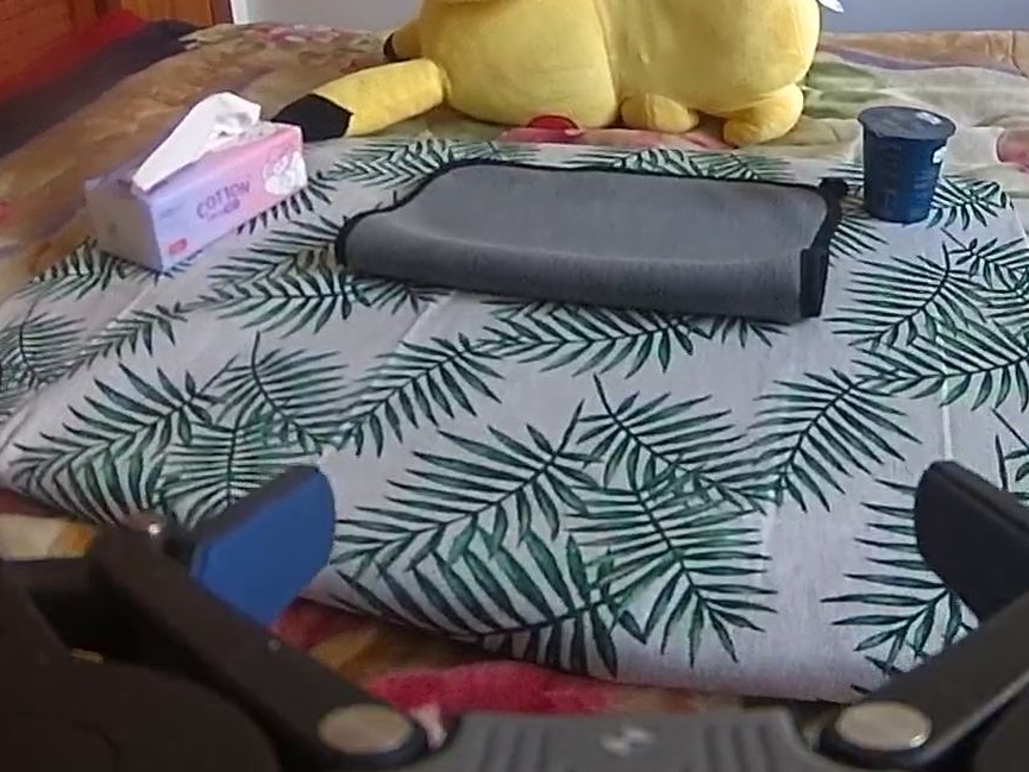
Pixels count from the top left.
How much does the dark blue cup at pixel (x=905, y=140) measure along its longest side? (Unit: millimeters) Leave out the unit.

80

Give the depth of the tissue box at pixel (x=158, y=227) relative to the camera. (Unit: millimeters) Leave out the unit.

524

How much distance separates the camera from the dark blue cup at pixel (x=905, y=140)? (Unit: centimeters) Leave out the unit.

55.5

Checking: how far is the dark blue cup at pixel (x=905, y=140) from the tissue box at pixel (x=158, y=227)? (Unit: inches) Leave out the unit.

19.6

